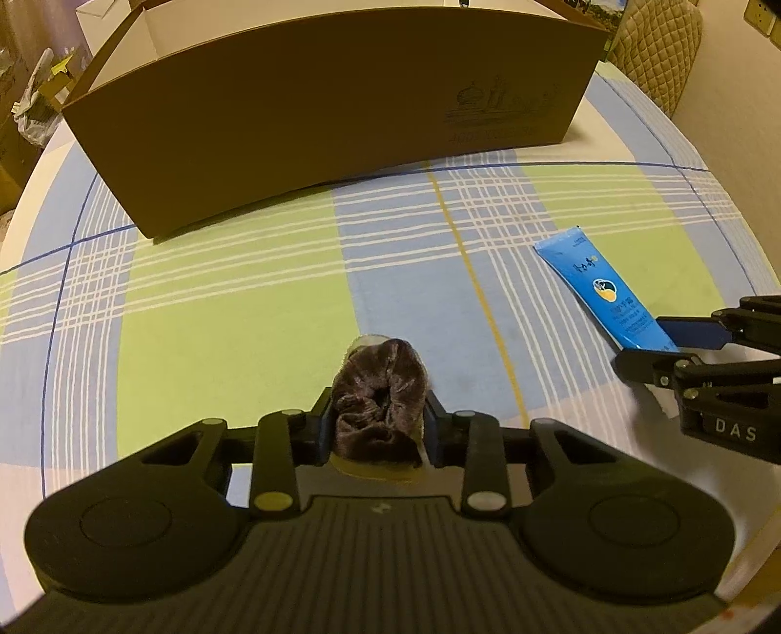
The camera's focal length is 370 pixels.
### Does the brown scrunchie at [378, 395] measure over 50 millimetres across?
nope

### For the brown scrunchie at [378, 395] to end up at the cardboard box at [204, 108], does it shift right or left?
left

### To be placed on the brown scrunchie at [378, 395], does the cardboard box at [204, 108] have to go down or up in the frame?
down

